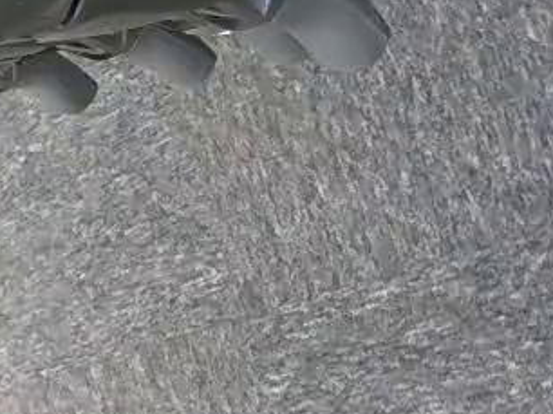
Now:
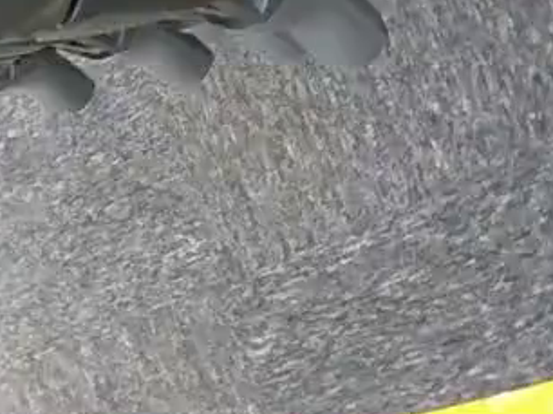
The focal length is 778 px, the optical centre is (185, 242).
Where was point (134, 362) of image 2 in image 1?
[145, 388]
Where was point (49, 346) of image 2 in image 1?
[57, 364]
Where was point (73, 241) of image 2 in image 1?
[90, 261]
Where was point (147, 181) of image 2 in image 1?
[170, 208]
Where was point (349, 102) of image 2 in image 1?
[386, 147]
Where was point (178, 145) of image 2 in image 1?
[205, 175]
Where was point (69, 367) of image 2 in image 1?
[77, 387]
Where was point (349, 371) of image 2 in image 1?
out of view
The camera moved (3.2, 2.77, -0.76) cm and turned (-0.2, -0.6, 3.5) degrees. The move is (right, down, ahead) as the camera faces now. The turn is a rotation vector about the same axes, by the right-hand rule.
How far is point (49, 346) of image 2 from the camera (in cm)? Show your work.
In image 1: (57, 364)
Lens distortion: small
Corrected for the turn = (57, 364) rotated by (0.2, 0.6, -3.5) degrees = (73, 368)
Shift in x = 73 − 49 = 24 px
Pixels from centre = 73 − 185 = -112 px
Depth = (focal length × move right − pixels from centre × move ahead) / shift = (778 × 3.2 − (-112) × (-0.76)) / 24 = (2489.6 − 85.12) / 24 = 2404.48 / 24 = 100.2 cm
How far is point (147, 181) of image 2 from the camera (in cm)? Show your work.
In image 1: (170, 208)
Lens distortion: small
Corrected for the turn = (170, 208) rotated by (0.2, 0.6, -3.5) degrees = (176, 206)
Shift in x = 176 − 147 = 29 px
Pixels from centre = 176 − 185 = -9 px
Depth = (focal length × move right − pixels from centre × move ahead) / shift = (778 × 3.2 − (-9) × (-0.76)) / 29 = (2489.6 − 6.84) / 29 = 2482.76 / 29 = 85.6 cm
